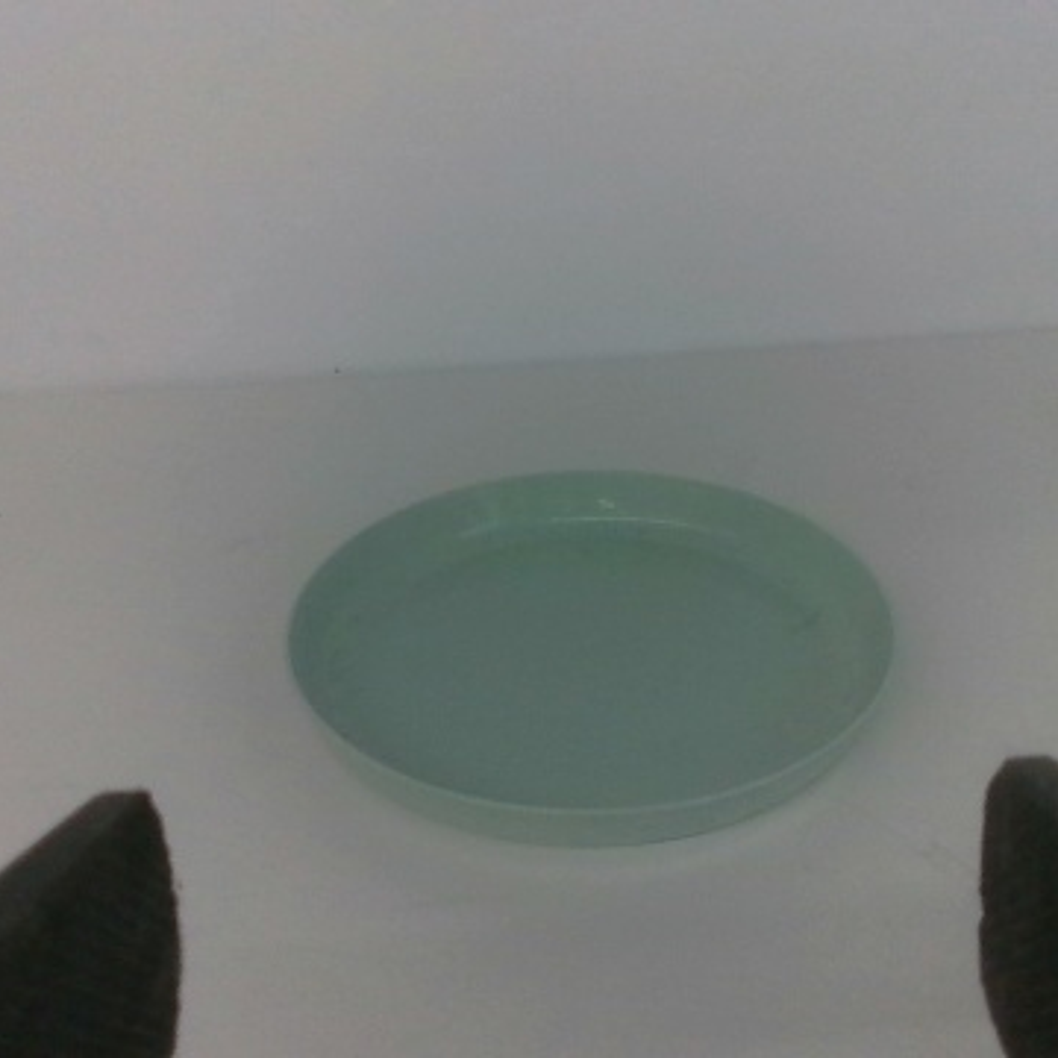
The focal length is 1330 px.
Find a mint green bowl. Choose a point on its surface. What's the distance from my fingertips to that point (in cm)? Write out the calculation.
Where the fingertips would meet: pixel (602, 855), depth ≈ 11.9 cm
Mint green bowl: pixel (595, 642), depth ≈ 42.5 cm
Forward = object depth - fingertip depth = 42.5 - 11.9 = 30.6 cm
Right of the fingertips ≈ 0.7 cm
Down from the fingertips ≈ 0.5 cm
Straight-line distance = √(forward² + right² + down²) = √(30.6² + 0.7² + 0.5²) = 30.6 cm
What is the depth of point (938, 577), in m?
0.459
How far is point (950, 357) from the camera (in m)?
0.631
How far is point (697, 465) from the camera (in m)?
0.541
